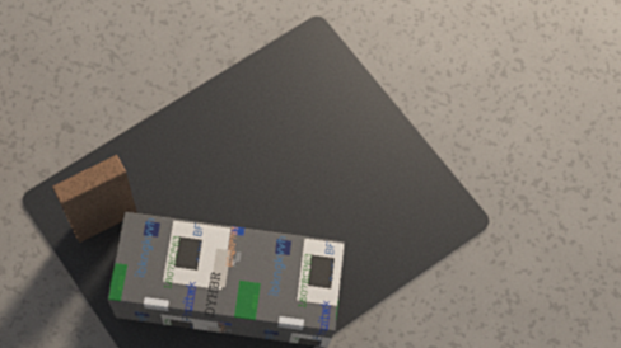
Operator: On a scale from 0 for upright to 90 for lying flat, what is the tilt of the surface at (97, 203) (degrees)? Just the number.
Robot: 0
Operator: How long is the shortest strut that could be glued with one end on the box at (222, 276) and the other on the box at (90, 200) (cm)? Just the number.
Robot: 1.5
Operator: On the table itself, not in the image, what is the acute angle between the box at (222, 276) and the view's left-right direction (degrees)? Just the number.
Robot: 7
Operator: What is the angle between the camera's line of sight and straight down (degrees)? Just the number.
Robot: 23
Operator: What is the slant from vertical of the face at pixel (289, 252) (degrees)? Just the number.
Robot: 90
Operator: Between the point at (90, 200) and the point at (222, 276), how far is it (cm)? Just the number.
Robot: 12.0
